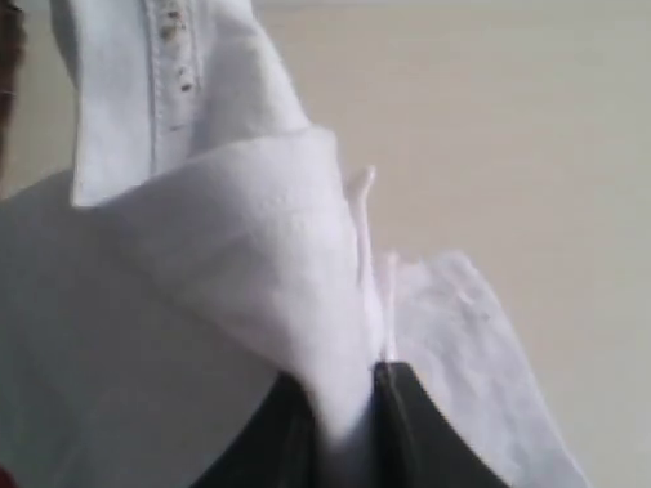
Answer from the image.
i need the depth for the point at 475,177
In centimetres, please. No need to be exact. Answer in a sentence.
Along the camera's viewing axis, the point at 475,177 is 40 cm out.
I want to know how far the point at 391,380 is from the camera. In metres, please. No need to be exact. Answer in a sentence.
The z-distance from the camera to the point at 391,380 is 0.11 m.
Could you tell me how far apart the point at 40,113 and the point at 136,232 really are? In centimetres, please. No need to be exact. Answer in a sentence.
The point at 40,113 and the point at 136,232 are 29 cm apart.
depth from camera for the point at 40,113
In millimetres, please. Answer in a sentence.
The distance from the camera to the point at 40,113 is 383 mm.
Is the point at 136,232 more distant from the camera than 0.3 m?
No
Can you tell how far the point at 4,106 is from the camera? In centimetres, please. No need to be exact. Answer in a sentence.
The distance from the camera to the point at 4,106 is 37 cm.
